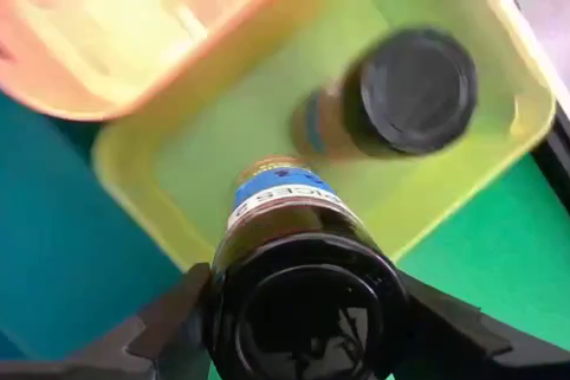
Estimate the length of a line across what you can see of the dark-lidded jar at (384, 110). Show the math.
True size ~ 3.7 cm
Edges: (383, 40), (386, 156)
Size in pixels = sqrt((386 - 383)**2 + (156 - 40)**2) = 116 px
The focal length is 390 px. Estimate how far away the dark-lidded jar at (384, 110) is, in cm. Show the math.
Depth = focal length * true size / size in pixels = 390 * 3.7 / 116 = 12.4 cm
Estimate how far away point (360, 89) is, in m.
0.125
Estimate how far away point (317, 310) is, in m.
0.075
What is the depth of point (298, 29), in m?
0.221
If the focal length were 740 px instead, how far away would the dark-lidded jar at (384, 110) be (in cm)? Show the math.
Depth = focal length * true size / size in pixels = 740 * 3.7 / 116 = 23.6 cm
